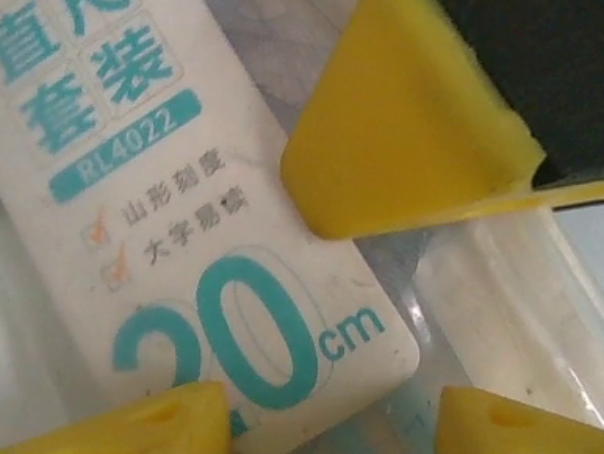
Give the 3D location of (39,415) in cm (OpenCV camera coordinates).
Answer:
(-4.4, 3.2, 10.8)

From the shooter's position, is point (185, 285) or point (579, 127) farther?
point (185, 285)

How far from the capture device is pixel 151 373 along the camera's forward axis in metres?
0.098

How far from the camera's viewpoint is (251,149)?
98 mm

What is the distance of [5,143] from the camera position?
10.4cm

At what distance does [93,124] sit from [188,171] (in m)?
0.018

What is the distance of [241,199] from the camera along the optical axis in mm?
97

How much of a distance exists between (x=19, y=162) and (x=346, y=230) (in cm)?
5.6

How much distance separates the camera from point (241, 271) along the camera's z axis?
96 millimetres

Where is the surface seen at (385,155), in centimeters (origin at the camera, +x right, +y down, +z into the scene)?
(1.1, -0.9, 7.8)

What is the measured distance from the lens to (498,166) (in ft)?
0.219

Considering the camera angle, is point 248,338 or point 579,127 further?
point 248,338

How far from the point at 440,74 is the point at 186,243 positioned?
0.048 m

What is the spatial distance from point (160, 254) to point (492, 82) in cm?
5.7

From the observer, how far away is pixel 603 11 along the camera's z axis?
6.4cm

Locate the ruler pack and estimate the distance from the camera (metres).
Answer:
(140, 126), 0.100 metres

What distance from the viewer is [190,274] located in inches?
3.83
